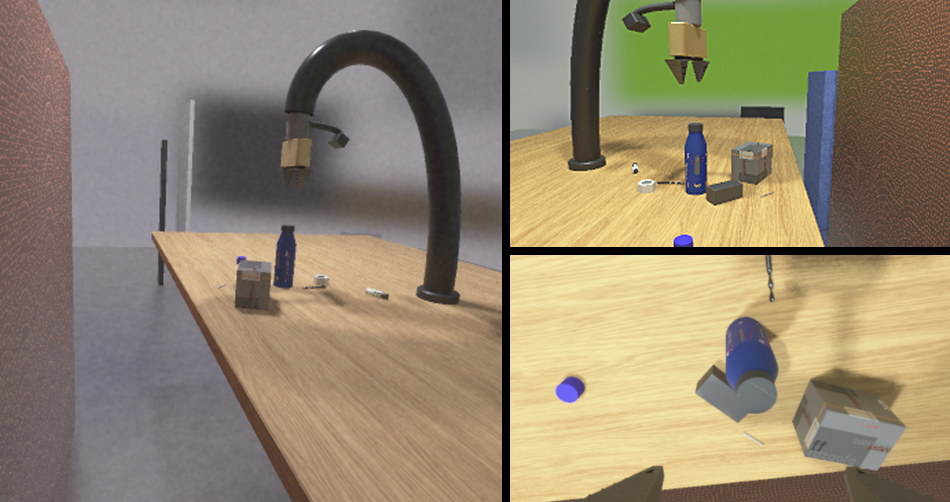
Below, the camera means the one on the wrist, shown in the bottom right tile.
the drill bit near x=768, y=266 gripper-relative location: 0.026m right, 0.069m up and 0.216m forward
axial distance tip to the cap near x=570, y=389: 0.198m
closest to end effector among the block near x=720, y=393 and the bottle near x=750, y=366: the bottle
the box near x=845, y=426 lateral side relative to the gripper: right
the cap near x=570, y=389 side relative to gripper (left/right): left
